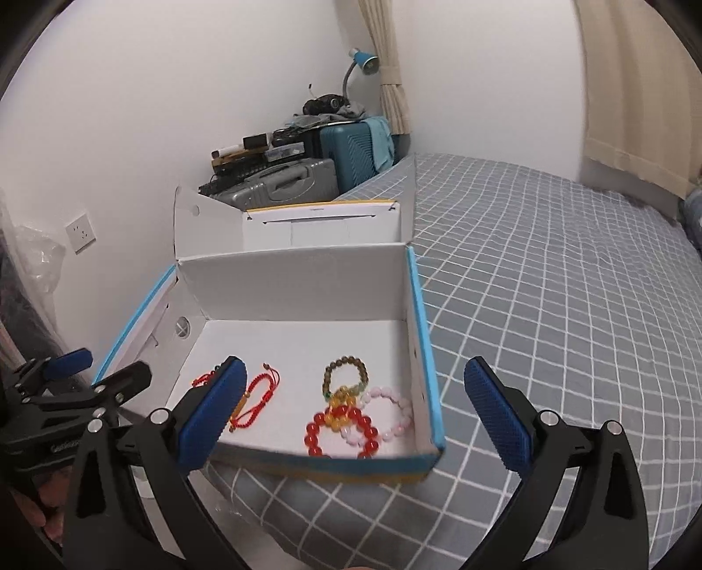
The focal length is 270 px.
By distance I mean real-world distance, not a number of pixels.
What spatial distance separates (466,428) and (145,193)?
0.966 m

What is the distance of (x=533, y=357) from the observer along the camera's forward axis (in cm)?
29.3

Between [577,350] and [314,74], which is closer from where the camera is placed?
[577,350]

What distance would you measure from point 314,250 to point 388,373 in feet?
0.559

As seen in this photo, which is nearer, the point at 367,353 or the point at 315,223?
the point at 367,353

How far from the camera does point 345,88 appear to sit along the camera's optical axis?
109.6 centimetres

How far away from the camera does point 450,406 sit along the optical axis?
0.262 m

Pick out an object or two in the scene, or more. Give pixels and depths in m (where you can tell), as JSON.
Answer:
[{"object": "bed", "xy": [548, 307], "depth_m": 0.367}, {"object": "open white cardboard box", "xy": [298, 280], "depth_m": 0.344}, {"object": "red cord bracelet", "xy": [252, 401]}]

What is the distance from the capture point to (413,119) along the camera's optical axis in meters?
1.112

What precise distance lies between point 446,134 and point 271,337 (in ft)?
3.870

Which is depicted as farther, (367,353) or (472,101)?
(472,101)

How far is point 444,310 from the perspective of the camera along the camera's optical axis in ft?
1.267

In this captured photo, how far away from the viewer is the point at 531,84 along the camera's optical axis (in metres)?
0.702

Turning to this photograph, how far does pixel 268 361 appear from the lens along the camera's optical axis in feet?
1.088

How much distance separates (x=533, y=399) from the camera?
0.805 feet

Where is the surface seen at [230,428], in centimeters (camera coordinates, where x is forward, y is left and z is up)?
(25.3, 14.7, -16.3)

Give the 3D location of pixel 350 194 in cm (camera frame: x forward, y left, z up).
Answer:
(88.6, 2.6, 31.3)

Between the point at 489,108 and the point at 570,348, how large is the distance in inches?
42.41
